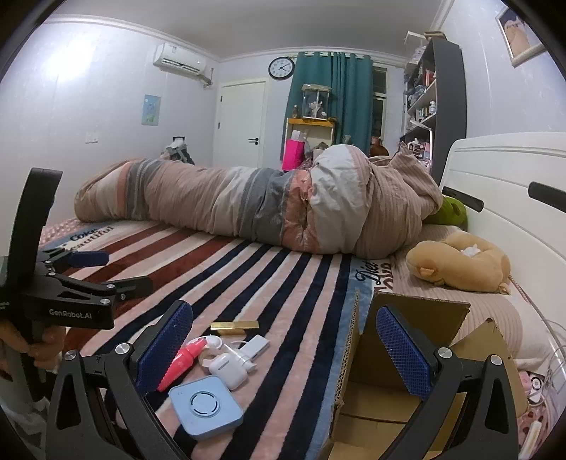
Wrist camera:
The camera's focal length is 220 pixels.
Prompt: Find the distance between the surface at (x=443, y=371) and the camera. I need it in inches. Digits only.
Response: 2.1

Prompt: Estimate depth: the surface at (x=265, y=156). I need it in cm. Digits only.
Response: 312.8

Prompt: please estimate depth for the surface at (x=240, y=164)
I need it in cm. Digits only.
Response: 329.4

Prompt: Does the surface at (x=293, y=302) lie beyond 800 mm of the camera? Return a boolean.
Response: false

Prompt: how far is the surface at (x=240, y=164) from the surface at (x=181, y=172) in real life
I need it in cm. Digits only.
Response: 275.4

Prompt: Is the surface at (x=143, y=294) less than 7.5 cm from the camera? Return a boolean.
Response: false

